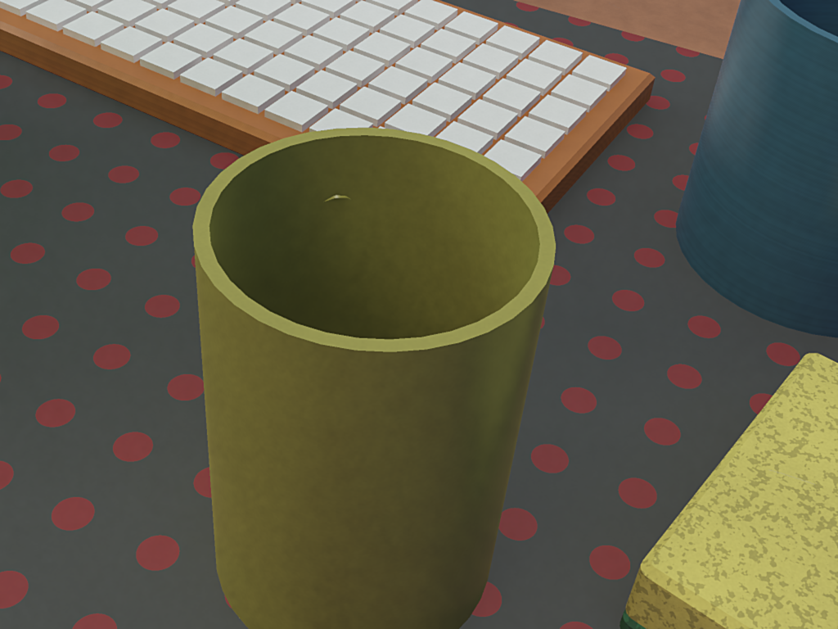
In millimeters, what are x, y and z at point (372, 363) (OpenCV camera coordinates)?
(-8, 8, 186)

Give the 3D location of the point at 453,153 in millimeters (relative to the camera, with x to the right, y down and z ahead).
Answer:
(7, -33, 231)

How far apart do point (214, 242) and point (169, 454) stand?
9.8cm

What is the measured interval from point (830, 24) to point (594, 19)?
214.3 centimetres

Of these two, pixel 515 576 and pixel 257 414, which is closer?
pixel 257 414

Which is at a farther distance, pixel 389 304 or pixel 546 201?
pixel 546 201

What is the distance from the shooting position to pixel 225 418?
0.703 ft

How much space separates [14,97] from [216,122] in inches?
3.27

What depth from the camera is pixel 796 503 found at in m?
0.26

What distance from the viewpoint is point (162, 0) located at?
0.44 meters

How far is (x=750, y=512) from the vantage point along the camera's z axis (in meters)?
0.26

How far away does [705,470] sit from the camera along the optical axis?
0.997 ft

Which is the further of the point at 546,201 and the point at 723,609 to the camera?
the point at 546,201

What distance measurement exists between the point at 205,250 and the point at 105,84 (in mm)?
238

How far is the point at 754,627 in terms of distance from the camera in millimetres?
237

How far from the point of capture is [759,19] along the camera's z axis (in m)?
0.32

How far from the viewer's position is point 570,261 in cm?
36.8
